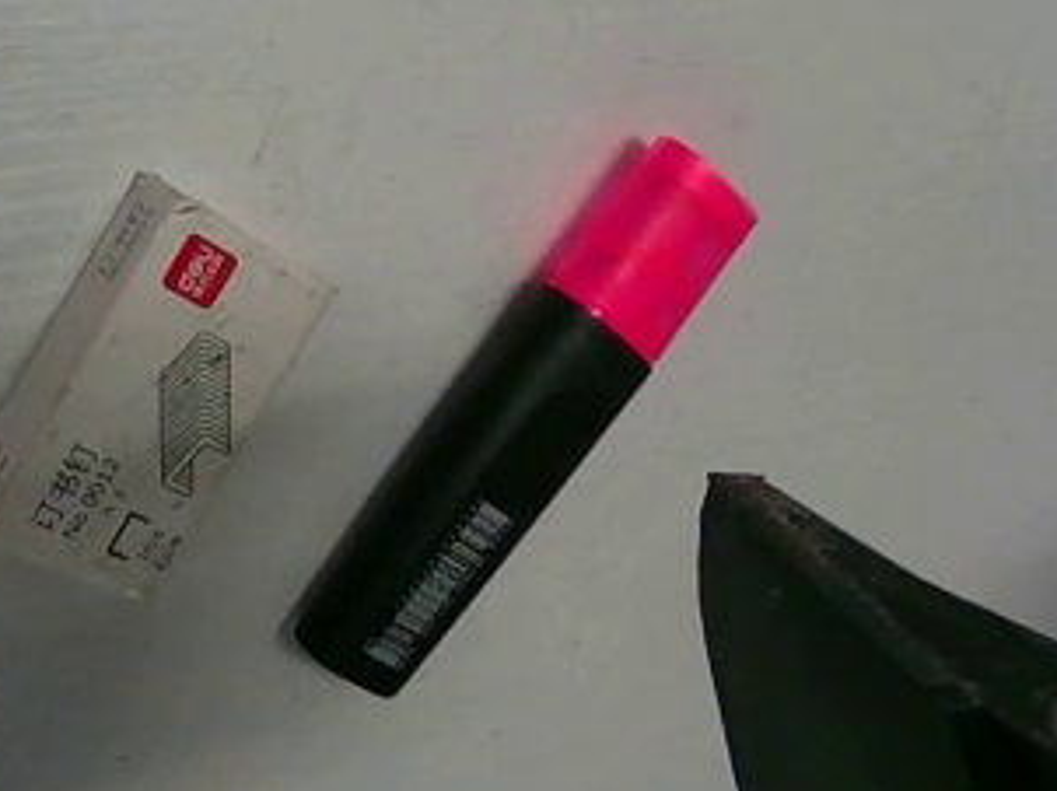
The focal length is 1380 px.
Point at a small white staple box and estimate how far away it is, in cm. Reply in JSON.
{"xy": [180, 323], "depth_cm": 18.9}
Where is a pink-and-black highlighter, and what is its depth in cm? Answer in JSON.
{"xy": [586, 330], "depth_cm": 22.6}
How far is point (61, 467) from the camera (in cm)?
18.7
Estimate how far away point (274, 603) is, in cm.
23.1
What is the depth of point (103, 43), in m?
0.187
